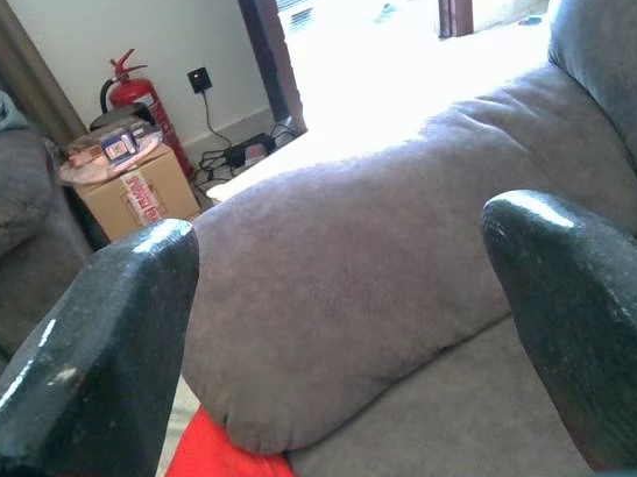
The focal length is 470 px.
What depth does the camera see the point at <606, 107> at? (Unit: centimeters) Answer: The depth is 55.0 centimeters.
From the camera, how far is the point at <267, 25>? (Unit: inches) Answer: The point at <267, 25> sits about 39.8 inches away.
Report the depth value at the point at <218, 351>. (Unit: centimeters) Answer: 41.2 centimeters or so.
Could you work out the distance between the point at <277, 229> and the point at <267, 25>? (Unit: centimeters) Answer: They're about 71.4 centimeters apart.
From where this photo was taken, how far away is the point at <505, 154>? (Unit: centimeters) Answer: Roughly 52.0 centimeters from the viewpoint.
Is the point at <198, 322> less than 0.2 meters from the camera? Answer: No.
